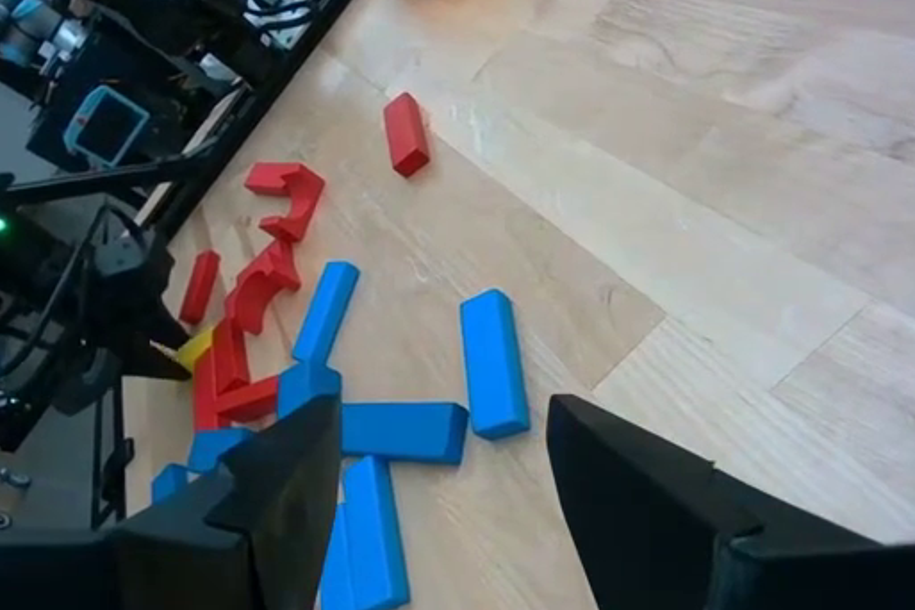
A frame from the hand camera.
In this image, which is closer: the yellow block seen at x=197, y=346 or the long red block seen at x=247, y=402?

The long red block

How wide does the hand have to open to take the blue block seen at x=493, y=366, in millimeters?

27 mm

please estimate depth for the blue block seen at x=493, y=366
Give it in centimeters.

28.5 cm

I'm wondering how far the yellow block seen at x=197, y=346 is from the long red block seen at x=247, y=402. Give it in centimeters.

13.1 cm

